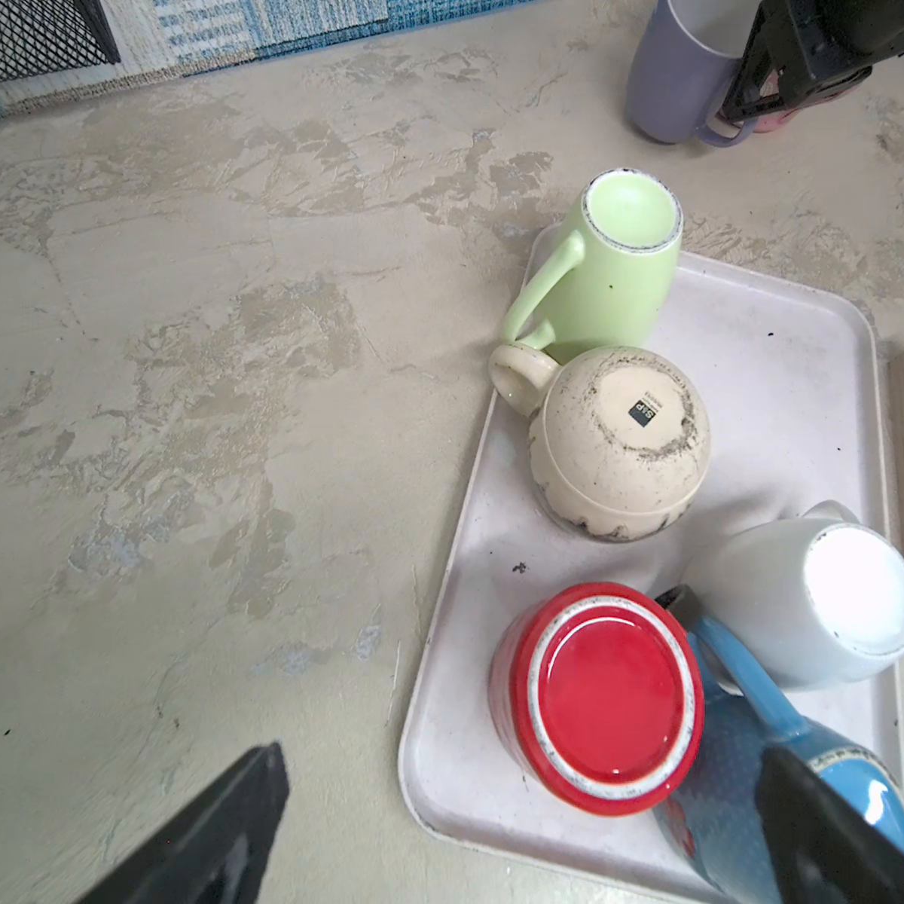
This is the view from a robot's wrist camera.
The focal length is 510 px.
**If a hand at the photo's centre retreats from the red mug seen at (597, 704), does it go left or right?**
Left.

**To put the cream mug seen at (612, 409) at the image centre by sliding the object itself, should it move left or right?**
Left.

